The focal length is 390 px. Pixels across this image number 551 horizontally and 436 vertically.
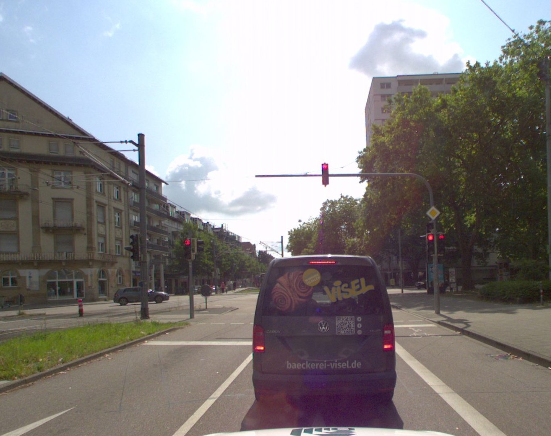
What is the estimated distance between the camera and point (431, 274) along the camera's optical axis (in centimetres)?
2841

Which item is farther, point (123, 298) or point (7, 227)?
point (7, 227)

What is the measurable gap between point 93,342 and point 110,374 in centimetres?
295

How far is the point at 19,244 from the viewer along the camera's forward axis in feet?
148

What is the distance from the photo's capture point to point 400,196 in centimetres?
3101

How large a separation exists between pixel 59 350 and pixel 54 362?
2.80ft

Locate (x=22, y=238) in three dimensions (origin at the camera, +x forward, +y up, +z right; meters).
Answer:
(45.41, -2.57, -26.61)

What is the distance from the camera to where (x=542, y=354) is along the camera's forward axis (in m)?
6.19

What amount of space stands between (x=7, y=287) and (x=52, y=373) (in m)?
45.2

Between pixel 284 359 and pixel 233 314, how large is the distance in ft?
45.3

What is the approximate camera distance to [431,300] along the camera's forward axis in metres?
20.8

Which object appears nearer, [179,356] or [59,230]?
[179,356]

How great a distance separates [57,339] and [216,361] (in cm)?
443

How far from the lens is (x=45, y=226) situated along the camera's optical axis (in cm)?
4620

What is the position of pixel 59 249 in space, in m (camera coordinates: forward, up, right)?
(46.35, -3.76, -23.59)

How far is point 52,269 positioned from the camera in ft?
149

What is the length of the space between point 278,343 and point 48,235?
48.6 meters

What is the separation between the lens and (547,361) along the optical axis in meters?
5.93

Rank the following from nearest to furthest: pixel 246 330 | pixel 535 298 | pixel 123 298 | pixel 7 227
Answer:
pixel 246 330 → pixel 535 298 → pixel 123 298 → pixel 7 227

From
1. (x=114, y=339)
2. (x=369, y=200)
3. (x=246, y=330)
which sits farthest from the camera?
(x=369, y=200)

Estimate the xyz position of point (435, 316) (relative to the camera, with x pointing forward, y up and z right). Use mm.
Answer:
(13644, -3579, 5971)

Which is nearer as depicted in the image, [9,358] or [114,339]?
[9,358]

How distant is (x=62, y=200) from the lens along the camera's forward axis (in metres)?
47.2
